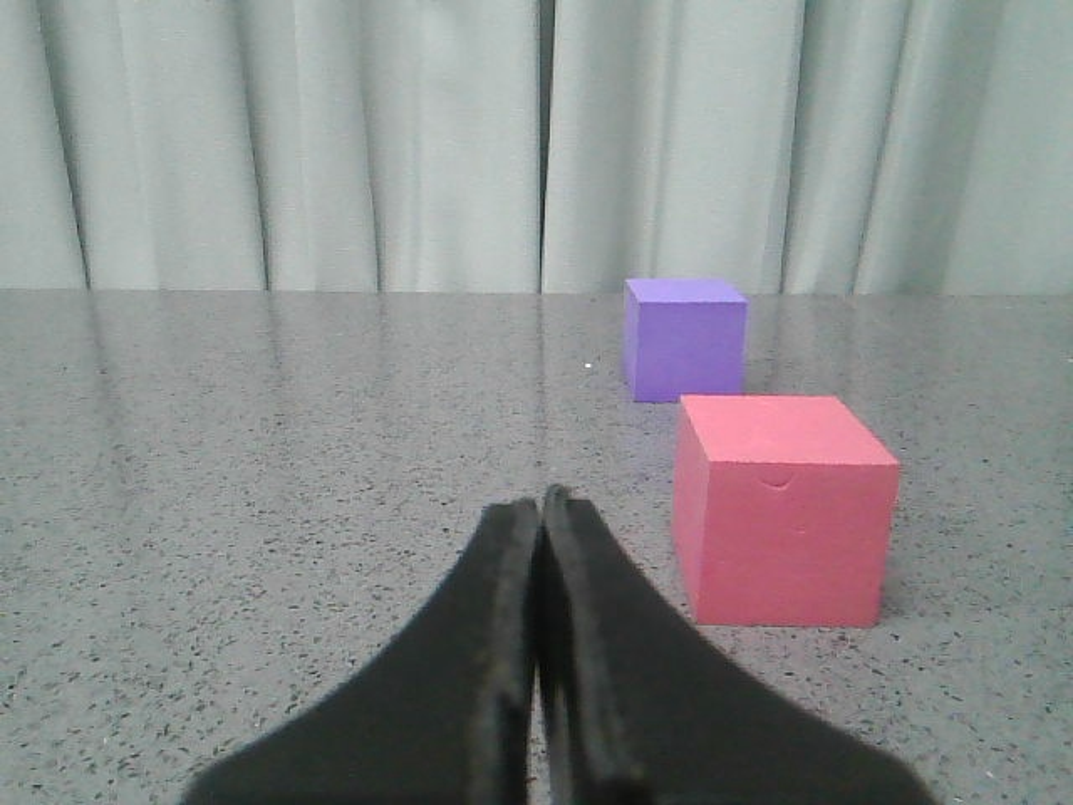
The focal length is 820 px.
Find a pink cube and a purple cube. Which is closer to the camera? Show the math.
Pink cube: pixel (783, 482), depth ≈ 25.7 cm
Purple cube: pixel (683, 334), depth ≈ 45.7 cm
Depths: 25.7 < 45.7
Closer to the camera: pink cube
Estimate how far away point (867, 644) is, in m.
0.265
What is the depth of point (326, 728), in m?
0.064
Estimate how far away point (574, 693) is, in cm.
8.1
